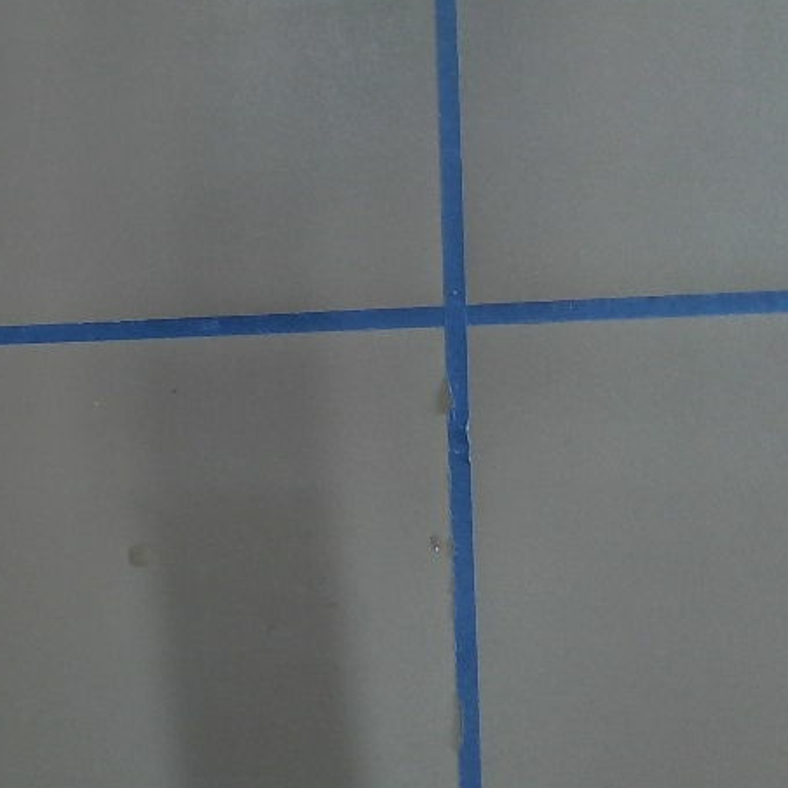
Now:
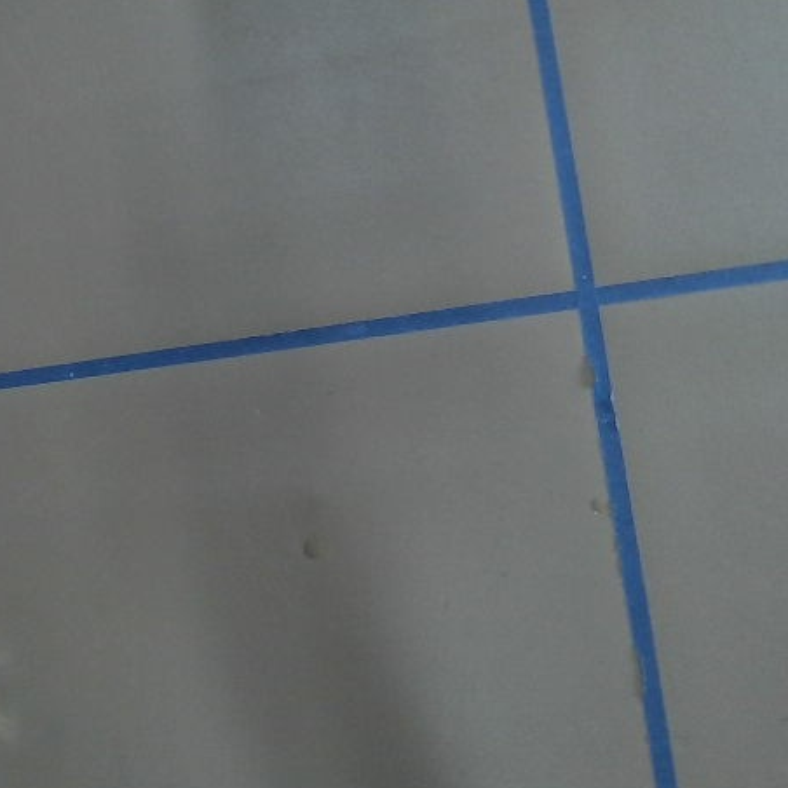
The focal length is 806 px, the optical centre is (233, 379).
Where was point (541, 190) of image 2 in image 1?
[421, 192]
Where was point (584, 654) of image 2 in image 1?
[406, 697]
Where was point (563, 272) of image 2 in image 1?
[434, 285]
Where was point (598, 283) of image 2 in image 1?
[469, 300]
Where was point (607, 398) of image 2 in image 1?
[462, 427]
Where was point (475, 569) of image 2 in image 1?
[303, 595]
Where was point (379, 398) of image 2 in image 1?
[224, 402]
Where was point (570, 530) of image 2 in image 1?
[407, 565]
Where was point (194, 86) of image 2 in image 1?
[65, 38]
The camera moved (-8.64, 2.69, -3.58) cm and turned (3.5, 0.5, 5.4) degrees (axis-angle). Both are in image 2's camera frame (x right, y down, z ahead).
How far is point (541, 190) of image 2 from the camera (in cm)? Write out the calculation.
Same point in image 1: (421, 192)
Lens distortion: small
Without the rotation = (421, 192) rotated by (-3.5, -0.5, -5.4) degrees = (395, 227)
Shift in x = 395 - 541 = -146 px
Pixels from centre = 395 - 233 = 162 px
Depth = (focal length × move right - pixels from centre × move ahead) / shift = (806 × (-8.64) - 162 × (-3.58)) / (-146) = (-6963.84 - (-579.96)) / (-146) = -6383.88 / (-146) = 43.7 cm
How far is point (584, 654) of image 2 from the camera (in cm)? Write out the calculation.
Same point in image 1: (406, 697)
Lens distortion: small
Without the rotation = (406, 697) rotated by (-3.5, -0.5, -5.4) degrees = (435, 737)
Shift in x = 435 - 584 = -149 px
Pixels from centre = 435 - 233 = 202 px
Depth = (focal length × move right - pixels from centre × move ahead) / shift = (806 × (-8.64) - 202 × (-3.58)) / (-149) = (-6963.84 - (-723.16)) / (-149) = -6240.68 / (-149) = 41.9 cm
